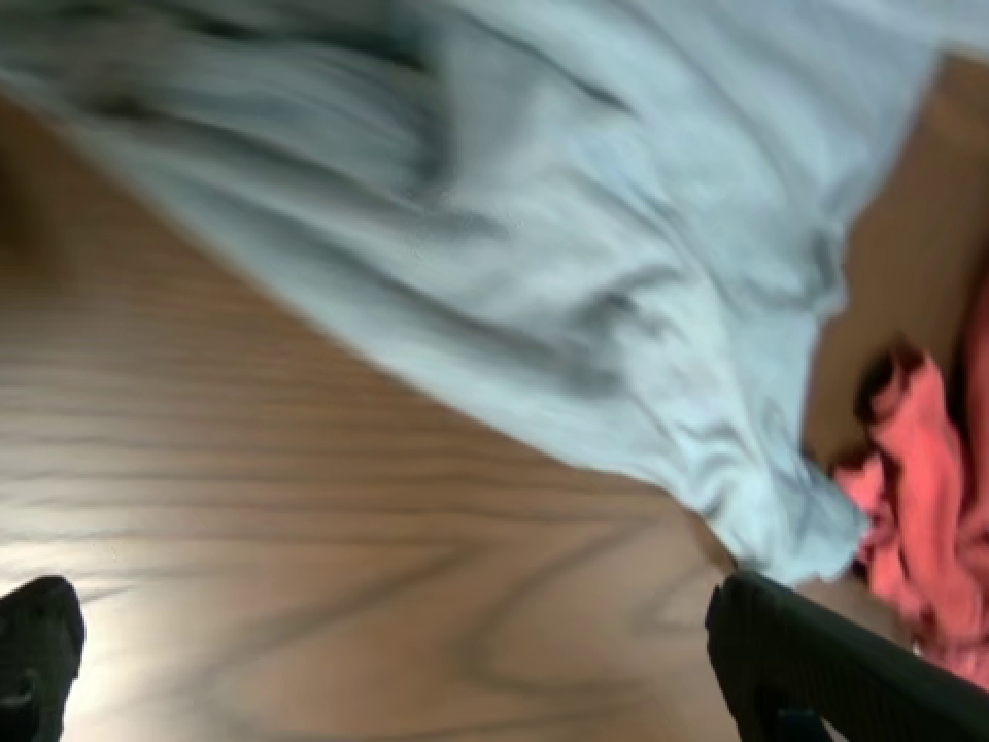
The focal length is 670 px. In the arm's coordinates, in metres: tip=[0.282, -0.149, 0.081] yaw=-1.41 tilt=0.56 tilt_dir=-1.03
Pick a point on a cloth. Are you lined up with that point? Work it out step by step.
Cloth: pixel (540, 188)
Spot straight below the gripper: (212, 421)
Gap right in the image ≈ 0.103 m
Gap up in the image ≈ 0.059 m
Image right, in the arm's axes = (cos(yaw), sin(yaw)) = (cos(-1.41), sin(-1.41)) = (0.160, -0.987)
Image up, in the arm's axes = (-sin(yaw), cos(yaw)) = (0.987, 0.160)
Move = gap right × image right + gap up × image up = 0.103 × (0.160, -0.987) + 0.059 × (0.987, 0.160) = (0.075, -0.092) m
New position = tip + move = (0.282, -0.149) + (0.075, -0.092) = (0.357, -0.241) m
Distance to move = √(0.075² + (-0.092)²) = 0.119 m
Lined up (within 0.02 m)? 0.119 ≥ 0.02, so no
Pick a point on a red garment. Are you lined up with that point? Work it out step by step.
Red garment: pixel (957, 545)
Spot straight below the gripper: (212, 421)
Gap right in the image ≈ 0.403 m
Gap up in the image ≈ -0.128 m
Image right, in the arm's axes = (cos(yaw), sin(yaw)) = (cos(-1.41), sin(-1.41)) = (0.160, -0.987)
Image up, in the arm's axes = (-sin(yaw), cos(yaw)) = (0.987, 0.160)
Move = gap right × image right + gap up × image up = 0.403 × (0.160, -0.987) + (-0.128) × (0.987, 0.160) = (-0.062, -0.418) m
New position = tip + move = (0.282, -0.149) + (-0.062, -0.418) = (0.220, -0.567) m
Distance to move = √((-0.062)² + (-0.418)²) = 0.423 m
Lined up (within 0.02 m)? 0.423 ≥ 0.02, so no
